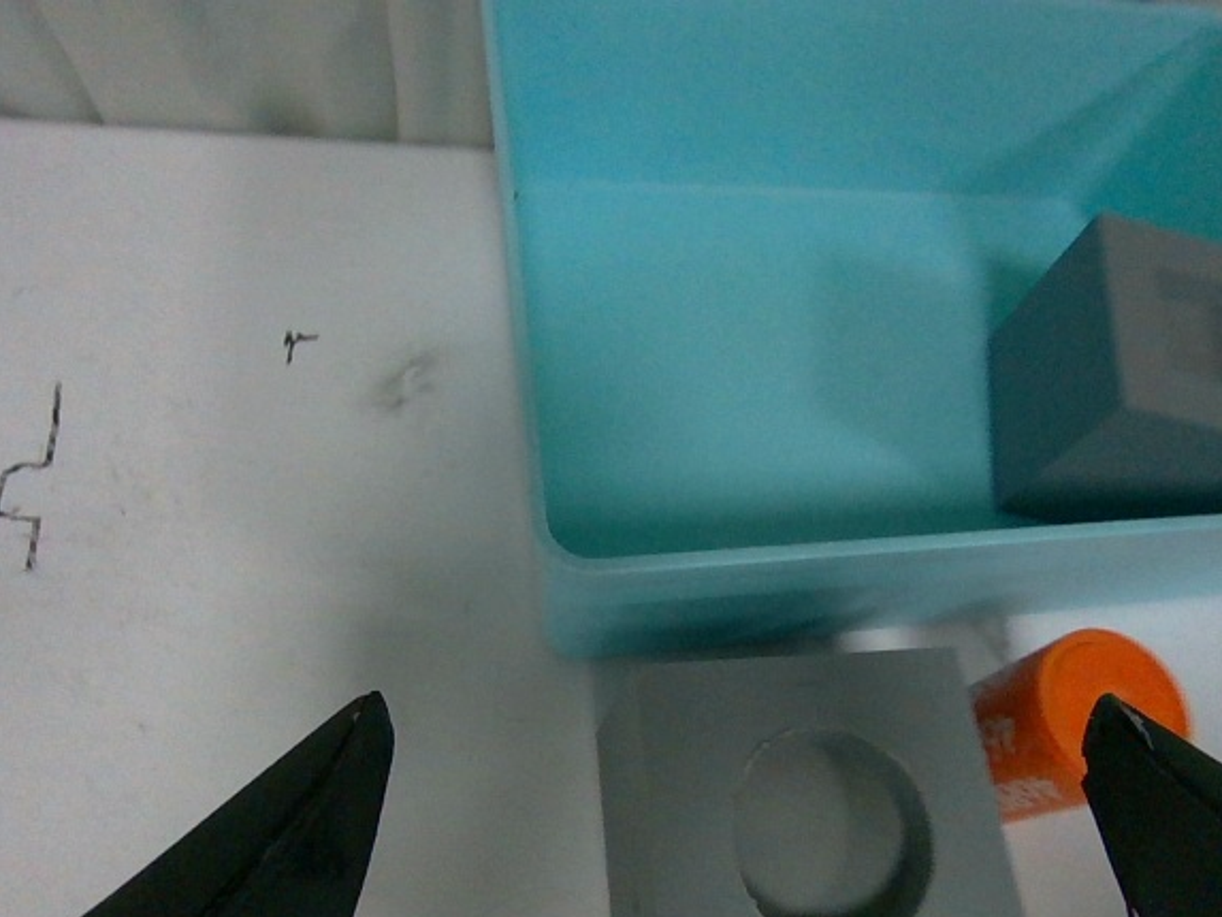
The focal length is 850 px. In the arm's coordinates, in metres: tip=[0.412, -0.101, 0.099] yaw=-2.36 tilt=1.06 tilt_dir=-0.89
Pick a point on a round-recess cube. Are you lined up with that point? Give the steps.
Round-recess cube: pixel (815, 856)
Where the gripper would land, going straight down: (552, 892)
Error right in the image ≈ 0.054 m
Error up in the image ≈ 0.000 m
Image right, in the arm's axes = (cos(yaw), sin(yaw)) = (cos(-2.36), sin(-2.36)) = (-0.710, -0.704)
Image up, in the arm's axes = (-sin(yaw), cos(yaw)) = (0.704, -0.710)
Move = error right × image right + error up × image up = 0.054 × (-0.710, -0.704) + 0.000 × (0.704, -0.710) = (-0.038, -0.038) m
New position = tip + move = (0.412, -0.101) + (-0.038, -0.038) = (0.374, -0.139) m
Distance to move = √((-0.038)² + (-0.038)²) = 0.054 m
Lined up (within 0.02 m)? 0.054 ≥ 0.02, so no
